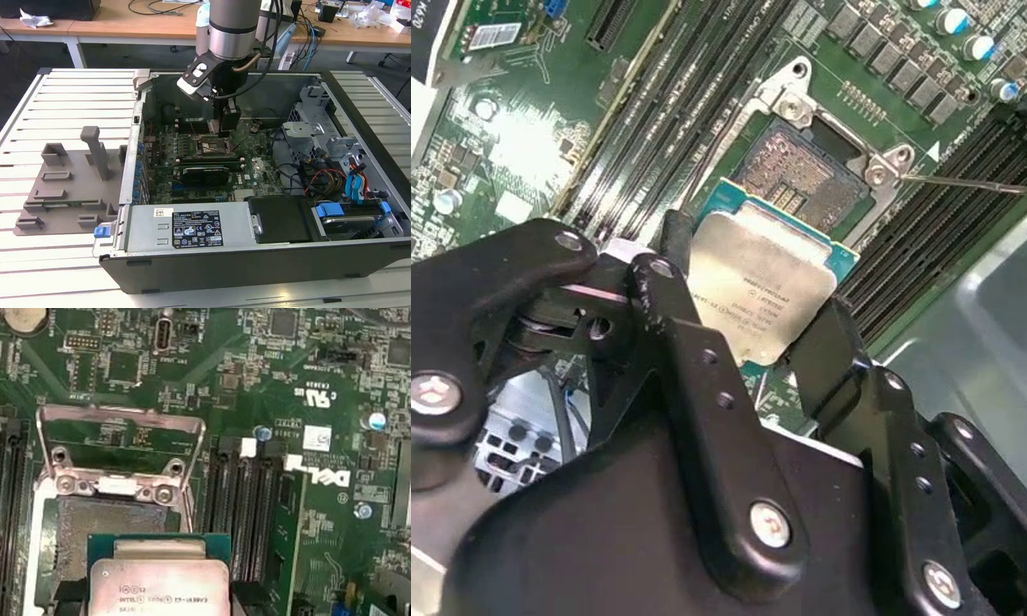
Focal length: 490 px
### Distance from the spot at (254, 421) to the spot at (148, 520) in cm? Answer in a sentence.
It's about 7.0 cm.

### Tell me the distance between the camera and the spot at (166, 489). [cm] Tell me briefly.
Depth: 23.3 cm.

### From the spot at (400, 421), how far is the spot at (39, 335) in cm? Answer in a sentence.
It comes to 18.2 cm.

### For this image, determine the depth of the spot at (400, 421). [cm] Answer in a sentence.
That's 25.3 cm.

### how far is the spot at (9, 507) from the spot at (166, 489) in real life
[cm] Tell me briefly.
Estimated: 7.6 cm.

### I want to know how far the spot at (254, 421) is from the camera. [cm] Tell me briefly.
Roughly 24.2 cm.

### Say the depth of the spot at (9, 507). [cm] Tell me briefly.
Around 22.4 cm.

